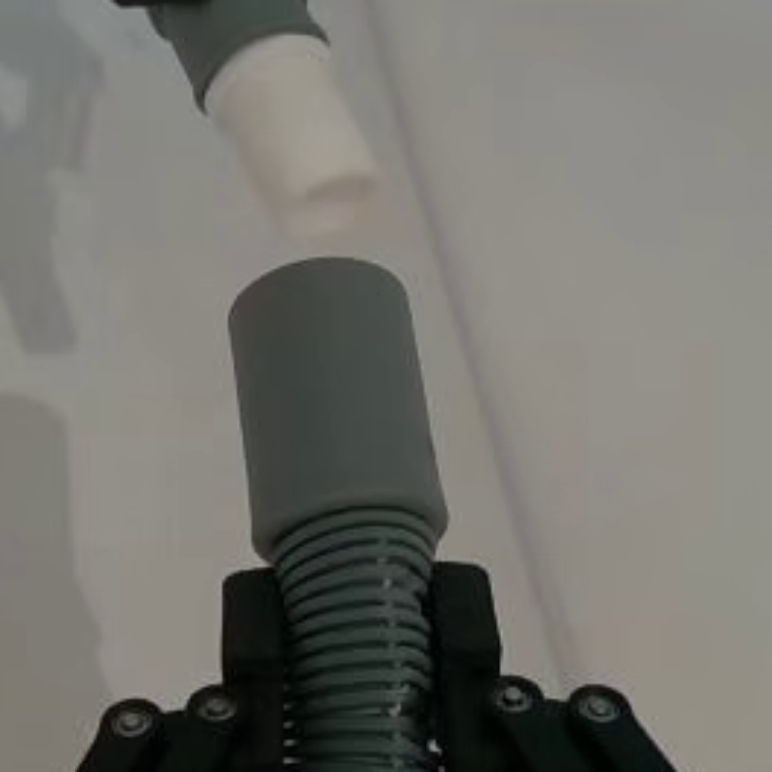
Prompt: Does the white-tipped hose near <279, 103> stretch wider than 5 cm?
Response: no

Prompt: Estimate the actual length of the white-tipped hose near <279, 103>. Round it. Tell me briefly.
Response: About 3 cm, I think.

